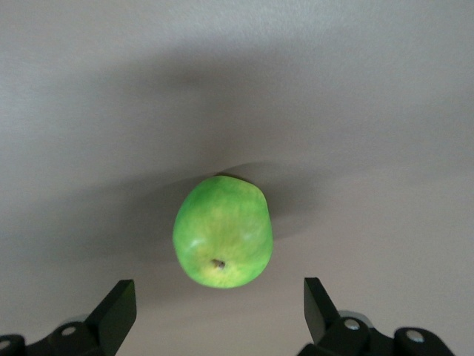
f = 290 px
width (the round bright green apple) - 73 millimeters
